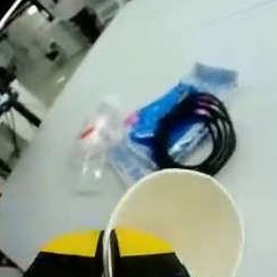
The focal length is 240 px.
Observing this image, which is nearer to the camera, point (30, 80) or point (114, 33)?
point (114, 33)

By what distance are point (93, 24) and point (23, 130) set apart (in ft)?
6.591

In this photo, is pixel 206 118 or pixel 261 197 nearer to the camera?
pixel 261 197

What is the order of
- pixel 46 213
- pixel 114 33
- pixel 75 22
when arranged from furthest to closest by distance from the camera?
pixel 75 22, pixel 114 33, pixel 46 213

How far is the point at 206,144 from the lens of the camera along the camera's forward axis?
298 mm

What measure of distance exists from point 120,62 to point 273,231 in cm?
57.3

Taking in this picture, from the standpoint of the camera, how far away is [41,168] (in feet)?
1.733

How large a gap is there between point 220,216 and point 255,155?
15.1 centimetres

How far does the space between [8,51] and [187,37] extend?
17.355 ft

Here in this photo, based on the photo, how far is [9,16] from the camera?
4.263 metres

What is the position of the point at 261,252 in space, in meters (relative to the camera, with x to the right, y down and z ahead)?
(0.114, 0.105, 0.183)

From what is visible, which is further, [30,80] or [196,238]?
[30,80]

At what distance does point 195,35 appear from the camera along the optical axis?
1.602 feet

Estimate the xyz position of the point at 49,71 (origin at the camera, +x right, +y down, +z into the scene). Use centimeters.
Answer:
(-178.0, -134.8, 453.0)

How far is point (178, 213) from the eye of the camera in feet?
0.415

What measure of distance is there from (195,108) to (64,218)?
26.6cm

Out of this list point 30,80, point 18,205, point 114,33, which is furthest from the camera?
point 30,80

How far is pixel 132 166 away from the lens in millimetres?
332

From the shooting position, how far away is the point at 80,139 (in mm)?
386

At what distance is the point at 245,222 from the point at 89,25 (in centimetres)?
341.9

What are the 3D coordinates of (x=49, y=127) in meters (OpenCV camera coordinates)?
(-0.252, -0.029, 0.660)

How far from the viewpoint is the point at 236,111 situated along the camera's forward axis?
303 millimetres

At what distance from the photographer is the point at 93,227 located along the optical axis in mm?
325
